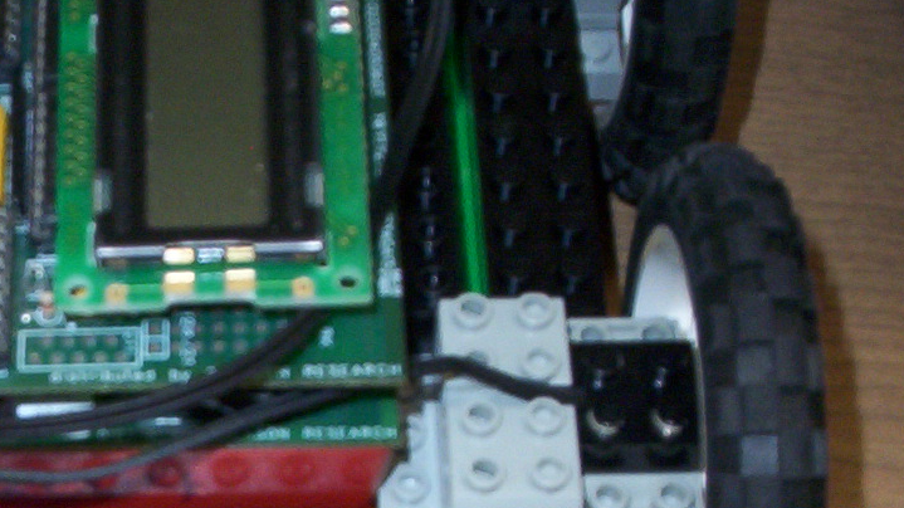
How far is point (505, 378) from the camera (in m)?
0.286
